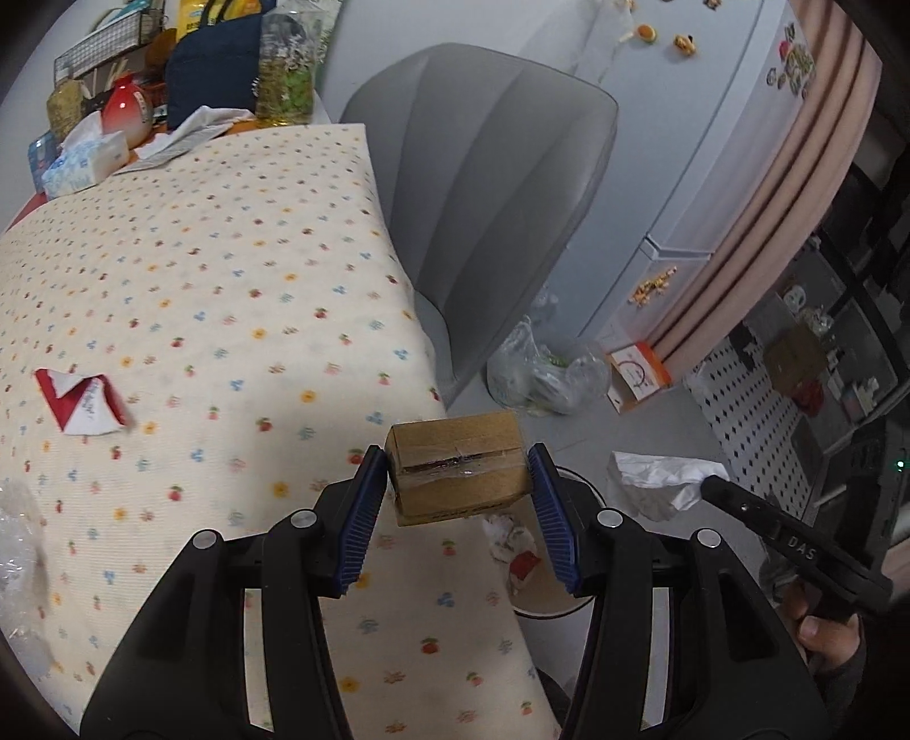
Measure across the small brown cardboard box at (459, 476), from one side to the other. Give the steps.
Real size ~ 3.4 cm
Edges: (450, 419), (466, 516)
Size in the image = sqrt((466 - 450)**2 + (516 - 419)**2) = 98 px
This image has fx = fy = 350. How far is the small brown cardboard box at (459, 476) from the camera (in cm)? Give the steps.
Depth = focal length * real size / size in the image = 350 * 3.4 / 98 = 12.1 cm
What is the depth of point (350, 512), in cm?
8.0
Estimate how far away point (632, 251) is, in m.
0.831
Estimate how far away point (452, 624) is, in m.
0.114
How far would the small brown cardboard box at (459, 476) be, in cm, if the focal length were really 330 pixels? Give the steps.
Depth = focal length * real size / size in the image = 330 * 3.4 / 98 = 11.4 cm
